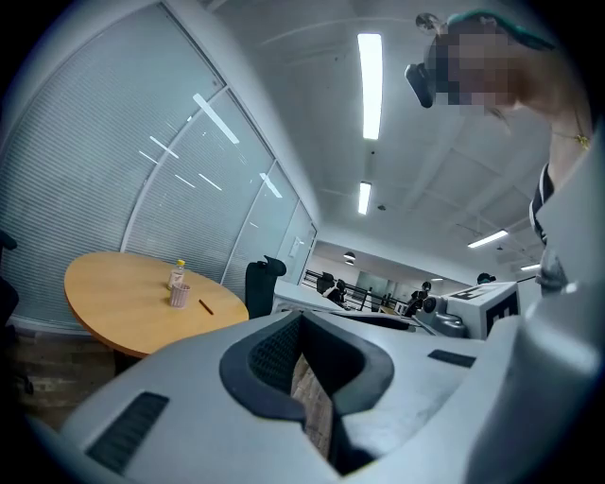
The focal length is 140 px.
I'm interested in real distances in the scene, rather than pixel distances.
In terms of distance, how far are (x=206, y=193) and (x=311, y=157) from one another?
227.9cm

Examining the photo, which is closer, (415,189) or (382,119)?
(382,119)

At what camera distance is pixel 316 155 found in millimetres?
2831

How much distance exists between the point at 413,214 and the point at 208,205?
496.9 cm

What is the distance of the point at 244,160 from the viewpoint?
55.57 inches

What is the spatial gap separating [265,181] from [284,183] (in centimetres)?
46.0

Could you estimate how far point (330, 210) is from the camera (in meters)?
4.598

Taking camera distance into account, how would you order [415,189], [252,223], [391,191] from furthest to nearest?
[391,191], [415,189], [252,223]

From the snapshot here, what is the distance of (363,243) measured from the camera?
4191 mm

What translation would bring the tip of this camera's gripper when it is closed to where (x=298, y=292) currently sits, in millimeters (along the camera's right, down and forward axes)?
(-59, 690, 1946)

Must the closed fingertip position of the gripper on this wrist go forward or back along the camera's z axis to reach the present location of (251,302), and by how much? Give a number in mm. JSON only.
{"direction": "forward", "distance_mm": 999}

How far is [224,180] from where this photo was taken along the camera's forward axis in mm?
1286

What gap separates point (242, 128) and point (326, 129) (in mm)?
1666

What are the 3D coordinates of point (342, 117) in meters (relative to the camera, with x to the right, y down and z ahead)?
(0.674, -2.059, 1.861)

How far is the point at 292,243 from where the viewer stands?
3114 mm

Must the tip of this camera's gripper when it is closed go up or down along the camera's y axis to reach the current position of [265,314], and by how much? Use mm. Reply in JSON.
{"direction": "down", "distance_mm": 663}

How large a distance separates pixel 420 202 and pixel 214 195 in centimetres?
449.4

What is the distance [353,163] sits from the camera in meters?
2.713

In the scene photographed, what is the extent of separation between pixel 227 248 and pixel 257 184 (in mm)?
879

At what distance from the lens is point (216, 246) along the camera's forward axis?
4.703ft

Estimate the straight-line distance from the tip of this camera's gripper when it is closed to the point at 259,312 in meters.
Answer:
1.314

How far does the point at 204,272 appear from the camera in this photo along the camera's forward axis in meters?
1.368

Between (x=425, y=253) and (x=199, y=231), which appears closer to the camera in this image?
(x=199, y=231)

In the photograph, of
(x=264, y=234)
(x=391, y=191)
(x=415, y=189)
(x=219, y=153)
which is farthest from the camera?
(x=391, y=191)

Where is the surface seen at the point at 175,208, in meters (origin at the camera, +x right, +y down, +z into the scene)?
(-1.049, -0.285, 0.945)

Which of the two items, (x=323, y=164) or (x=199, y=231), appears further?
(x=323, y=164)

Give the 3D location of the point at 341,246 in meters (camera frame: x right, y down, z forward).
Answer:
(1.245, 0.113, 4.349)
